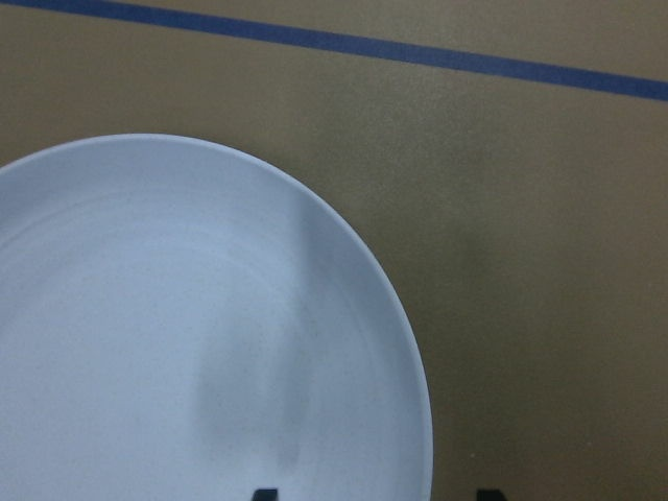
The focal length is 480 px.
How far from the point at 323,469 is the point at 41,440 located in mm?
111

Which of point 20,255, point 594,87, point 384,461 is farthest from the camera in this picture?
point 594,87

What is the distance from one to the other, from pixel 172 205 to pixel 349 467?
0.410 feet

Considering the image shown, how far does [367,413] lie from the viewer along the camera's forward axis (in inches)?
7.09

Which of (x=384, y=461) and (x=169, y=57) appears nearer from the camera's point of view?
(x=384, y=461)

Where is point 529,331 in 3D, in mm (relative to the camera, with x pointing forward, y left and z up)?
(196, -79, -33)

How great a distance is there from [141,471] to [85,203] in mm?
109

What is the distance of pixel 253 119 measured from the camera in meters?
0.22

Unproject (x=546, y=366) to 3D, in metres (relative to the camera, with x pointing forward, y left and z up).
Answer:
(0.193, -0.084, -0.047)

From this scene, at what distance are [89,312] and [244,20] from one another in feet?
0.49

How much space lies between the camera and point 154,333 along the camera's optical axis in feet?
0.64

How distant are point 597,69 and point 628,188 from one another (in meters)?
0.06

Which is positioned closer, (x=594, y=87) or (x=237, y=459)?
(x=237, y=459)

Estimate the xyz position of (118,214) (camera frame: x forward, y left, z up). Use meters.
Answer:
(0.201, 0.090, 0.014)

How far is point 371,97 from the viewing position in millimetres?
219

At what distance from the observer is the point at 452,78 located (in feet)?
0.72

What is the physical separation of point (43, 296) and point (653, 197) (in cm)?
26.0

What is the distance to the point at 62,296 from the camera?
0.652 feet

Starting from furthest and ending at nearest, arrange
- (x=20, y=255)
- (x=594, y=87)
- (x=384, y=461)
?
(x=594, y=87) > (x=20, y=255) > (x=384, y=461)

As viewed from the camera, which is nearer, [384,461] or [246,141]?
[384,461]

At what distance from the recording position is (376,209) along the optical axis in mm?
208

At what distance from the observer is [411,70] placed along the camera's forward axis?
0.726 ft

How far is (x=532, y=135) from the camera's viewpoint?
213 mm
